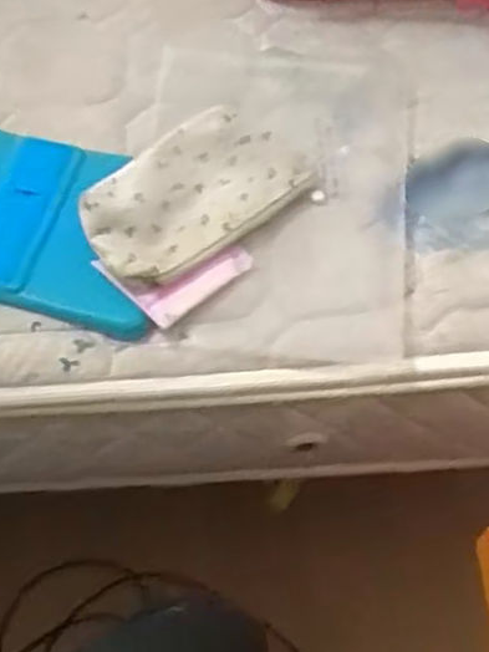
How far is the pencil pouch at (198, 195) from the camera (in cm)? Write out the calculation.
Endpoints: (100, 260), (277, 135)
Real size ≈ 18.1 cm
Size in the image = √((277 - 100)² + (260 - 135)²) = 217 px
Focal length ≈ 830 px
Depth = focal length × real size / size in the image = 830 × 18.1 / 217 = 69.2 cm
